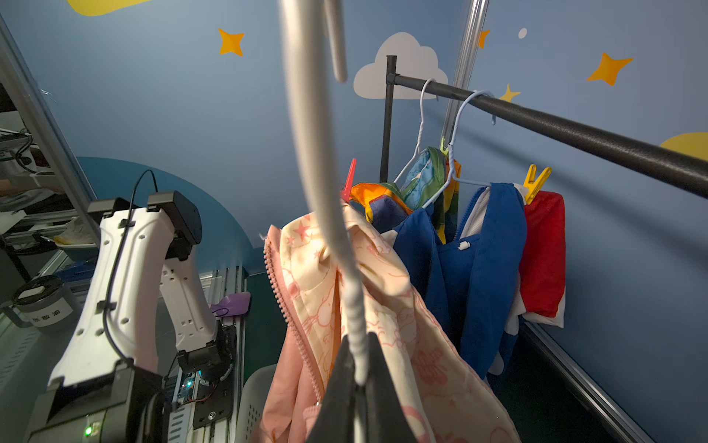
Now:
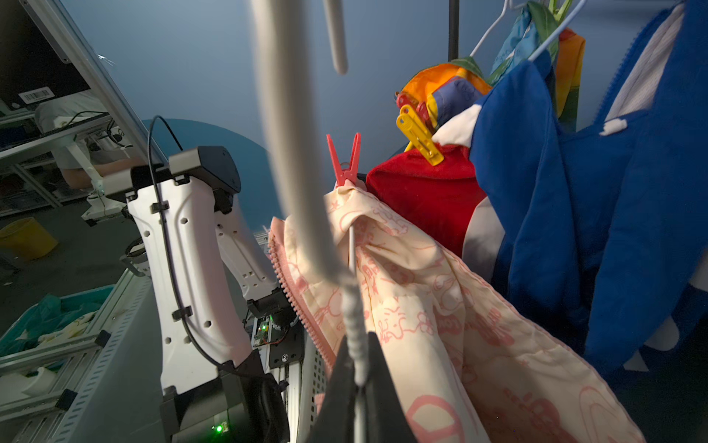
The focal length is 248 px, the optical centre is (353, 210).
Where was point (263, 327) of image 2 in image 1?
[189, 383]
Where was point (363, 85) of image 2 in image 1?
hidden
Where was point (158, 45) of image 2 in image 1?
[117, 93]
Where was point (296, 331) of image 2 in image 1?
[226, 386]
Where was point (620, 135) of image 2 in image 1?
[467, 250]
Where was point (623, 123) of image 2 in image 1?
[468, 244]
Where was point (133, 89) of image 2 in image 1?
[75, 126]
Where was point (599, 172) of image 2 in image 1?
[458, 271]
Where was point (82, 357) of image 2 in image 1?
out of view
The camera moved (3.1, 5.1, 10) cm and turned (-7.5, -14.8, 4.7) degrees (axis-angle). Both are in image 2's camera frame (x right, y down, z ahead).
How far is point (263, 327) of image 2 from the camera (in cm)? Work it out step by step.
Same point in image 1: (189, 383)
Lens distortion: small, but non-square pixels can throw off triangulation
Depth ≈ 56.8 cm
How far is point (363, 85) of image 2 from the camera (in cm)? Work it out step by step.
Same point in image 1: hidden, so can't triangulate
Depth ≈ 64.5 cm
